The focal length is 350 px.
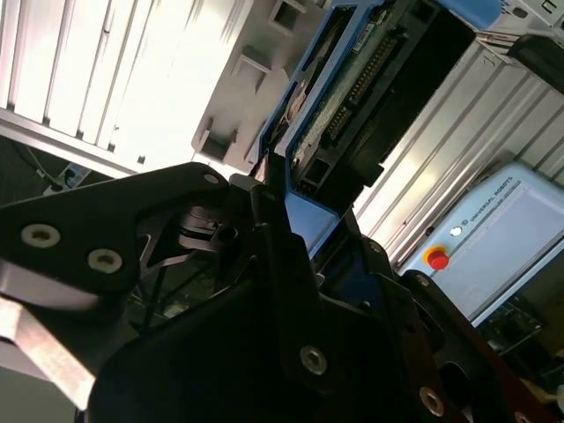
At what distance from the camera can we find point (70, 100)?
41.6cm

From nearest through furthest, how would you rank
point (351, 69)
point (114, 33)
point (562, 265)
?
1. point (351, 69)
2. point (114, 33)
3. point (562, 265)

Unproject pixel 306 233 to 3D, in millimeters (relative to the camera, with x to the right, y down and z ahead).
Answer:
(9, 9, 129)

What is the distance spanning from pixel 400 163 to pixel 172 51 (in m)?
0.332

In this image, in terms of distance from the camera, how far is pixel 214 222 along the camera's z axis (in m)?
0.109

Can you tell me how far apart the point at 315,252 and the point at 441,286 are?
0.530 m

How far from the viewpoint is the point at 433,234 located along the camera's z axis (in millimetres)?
521

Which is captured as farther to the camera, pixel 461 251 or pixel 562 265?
pixel 562 265

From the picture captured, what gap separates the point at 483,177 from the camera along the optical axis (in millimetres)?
496

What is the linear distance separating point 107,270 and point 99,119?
0.428m

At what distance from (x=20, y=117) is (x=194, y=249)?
437 millimetres

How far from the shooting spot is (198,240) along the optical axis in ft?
0.359

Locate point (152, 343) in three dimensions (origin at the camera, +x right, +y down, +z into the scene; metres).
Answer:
(-0.023, 0.025, 0.063)

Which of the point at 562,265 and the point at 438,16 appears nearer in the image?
the point at 438,16

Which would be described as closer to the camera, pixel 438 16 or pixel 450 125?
pixel 438 16

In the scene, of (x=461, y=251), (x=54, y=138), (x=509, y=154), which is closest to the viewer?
(x=54, y=138)

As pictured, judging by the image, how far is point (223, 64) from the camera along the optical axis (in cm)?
40.8

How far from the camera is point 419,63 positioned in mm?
111

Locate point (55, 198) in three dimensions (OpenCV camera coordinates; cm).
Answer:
(-5.1, -0.2, 7.8)

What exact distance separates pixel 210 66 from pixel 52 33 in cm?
17.2

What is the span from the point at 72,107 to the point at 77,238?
42.8cm

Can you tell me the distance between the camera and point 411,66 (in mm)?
112

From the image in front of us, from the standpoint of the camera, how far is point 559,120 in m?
0.482
